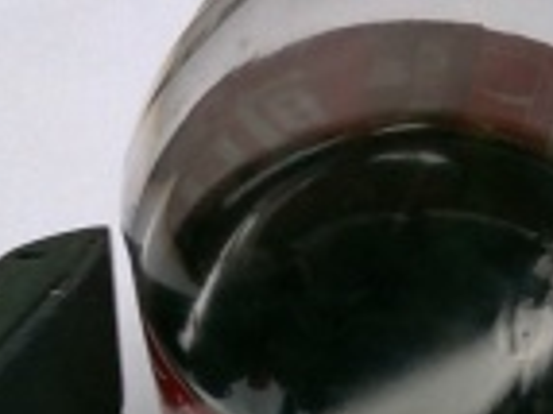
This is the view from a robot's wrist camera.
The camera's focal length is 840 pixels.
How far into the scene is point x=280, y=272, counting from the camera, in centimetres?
7.0 centimetres
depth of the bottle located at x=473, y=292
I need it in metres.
0.066 metres
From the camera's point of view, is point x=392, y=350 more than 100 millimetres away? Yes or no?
no
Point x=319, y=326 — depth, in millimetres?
68 millimetres
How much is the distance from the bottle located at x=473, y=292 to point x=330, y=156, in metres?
0.016 metres
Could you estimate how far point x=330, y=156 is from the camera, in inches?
2.8 inches
